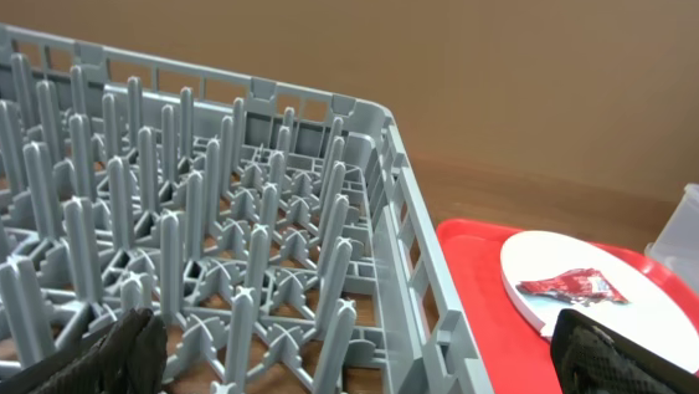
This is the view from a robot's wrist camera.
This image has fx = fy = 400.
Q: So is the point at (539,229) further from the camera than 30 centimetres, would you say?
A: Yes.
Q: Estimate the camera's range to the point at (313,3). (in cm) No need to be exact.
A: 53 centimetres.
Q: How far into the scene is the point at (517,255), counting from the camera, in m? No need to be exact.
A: 0.42 metres.
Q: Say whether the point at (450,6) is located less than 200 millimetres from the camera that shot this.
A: No.
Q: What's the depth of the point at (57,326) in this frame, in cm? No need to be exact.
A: 26 centimetres.
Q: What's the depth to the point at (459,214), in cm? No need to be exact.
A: 50 centimetres.
